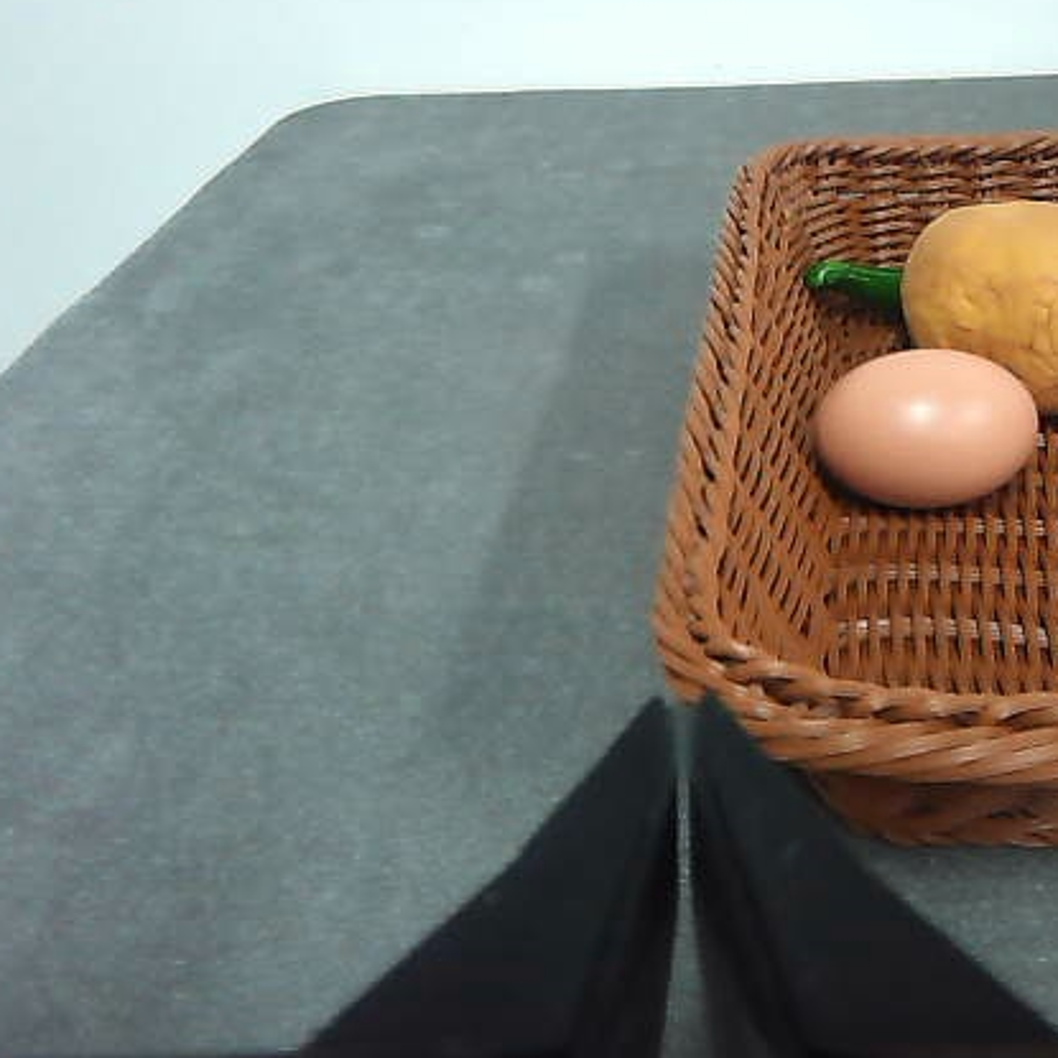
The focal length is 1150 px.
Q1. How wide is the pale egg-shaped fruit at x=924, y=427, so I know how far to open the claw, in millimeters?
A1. about 58 mm

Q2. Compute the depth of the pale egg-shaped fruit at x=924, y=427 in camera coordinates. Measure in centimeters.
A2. about 29.9 cm

